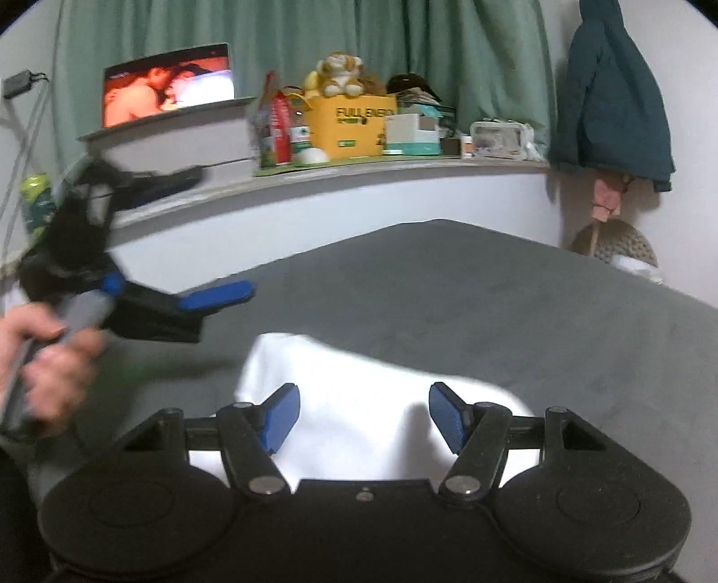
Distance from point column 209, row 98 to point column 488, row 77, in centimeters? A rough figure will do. 111 centimeters
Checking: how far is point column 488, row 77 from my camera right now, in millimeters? 1078 millimeters
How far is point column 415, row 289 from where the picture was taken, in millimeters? 463 millimeters
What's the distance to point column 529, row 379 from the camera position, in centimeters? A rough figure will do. 29 centimeters
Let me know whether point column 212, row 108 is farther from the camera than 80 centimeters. no
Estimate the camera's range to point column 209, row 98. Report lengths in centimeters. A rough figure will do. 58 centimeters
